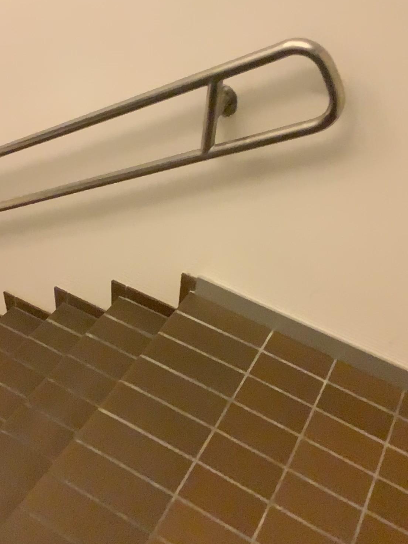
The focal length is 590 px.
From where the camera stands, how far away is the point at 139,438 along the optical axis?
1.53m

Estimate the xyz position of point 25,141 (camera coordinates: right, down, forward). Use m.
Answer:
(-0.58, -0.43, 1.89)

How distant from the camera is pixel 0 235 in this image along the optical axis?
7.58 feet

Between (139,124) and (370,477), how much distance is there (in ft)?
3.67

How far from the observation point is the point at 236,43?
1345mm

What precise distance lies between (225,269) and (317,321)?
32 cm

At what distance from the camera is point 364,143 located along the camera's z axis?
1342 mm

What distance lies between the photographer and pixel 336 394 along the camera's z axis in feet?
5.57

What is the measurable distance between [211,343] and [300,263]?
37 cm

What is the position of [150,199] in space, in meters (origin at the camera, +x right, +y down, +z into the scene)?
(-0.16, -0.22, 1.79)

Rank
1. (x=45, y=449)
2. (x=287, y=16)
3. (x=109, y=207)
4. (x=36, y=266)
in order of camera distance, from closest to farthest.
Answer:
(x=287, y=16), (x=45, y=449), (x=109, y=207), (x=36, y=266)

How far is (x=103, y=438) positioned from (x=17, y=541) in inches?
12.3

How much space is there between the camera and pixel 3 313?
2.57m

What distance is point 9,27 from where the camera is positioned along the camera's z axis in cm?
164

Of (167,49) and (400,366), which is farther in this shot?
(400,366)

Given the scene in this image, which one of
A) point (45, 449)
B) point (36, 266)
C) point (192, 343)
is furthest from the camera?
point (36, 266)

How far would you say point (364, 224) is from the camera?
1.47 meters

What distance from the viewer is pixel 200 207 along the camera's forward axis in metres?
1.71

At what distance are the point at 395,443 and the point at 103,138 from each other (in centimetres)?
119

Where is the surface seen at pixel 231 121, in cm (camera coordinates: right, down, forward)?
(7, -38, 149)

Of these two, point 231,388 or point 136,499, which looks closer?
point 136,499

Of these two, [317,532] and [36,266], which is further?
[36,266]

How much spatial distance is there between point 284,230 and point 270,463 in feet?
2.01
